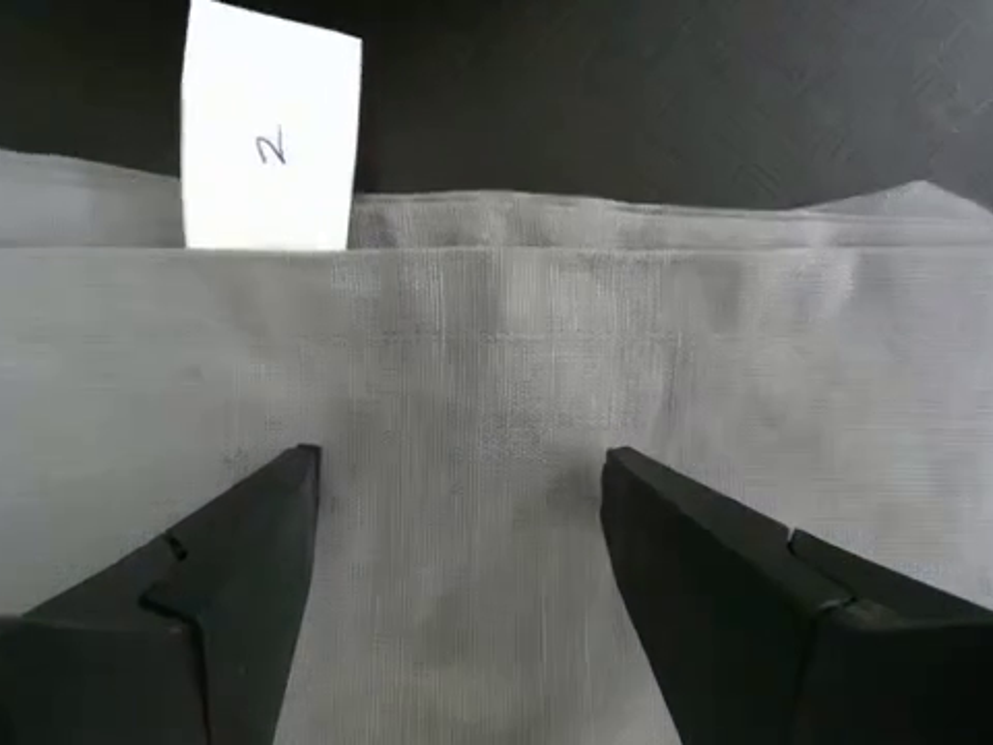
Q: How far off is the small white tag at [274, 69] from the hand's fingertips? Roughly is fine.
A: 7cm
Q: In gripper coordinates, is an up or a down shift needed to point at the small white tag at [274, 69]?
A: up
